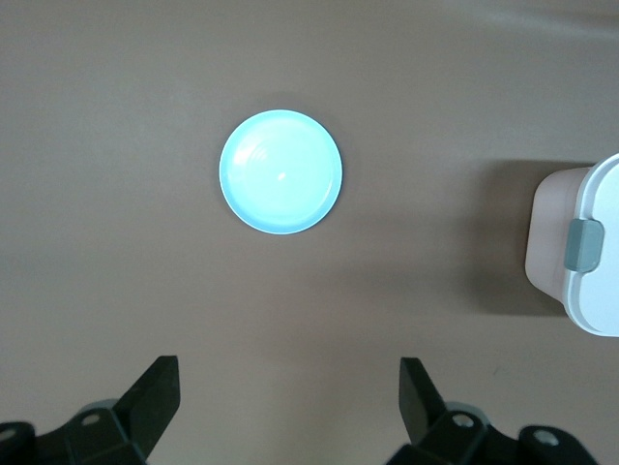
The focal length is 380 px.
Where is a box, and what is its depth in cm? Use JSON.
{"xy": [580, 247], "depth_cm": 45.9}
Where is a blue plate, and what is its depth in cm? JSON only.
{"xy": [281, 171], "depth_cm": 58.1}
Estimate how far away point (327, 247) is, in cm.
61.0
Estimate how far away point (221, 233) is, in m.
0.601
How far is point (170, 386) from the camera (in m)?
0.144
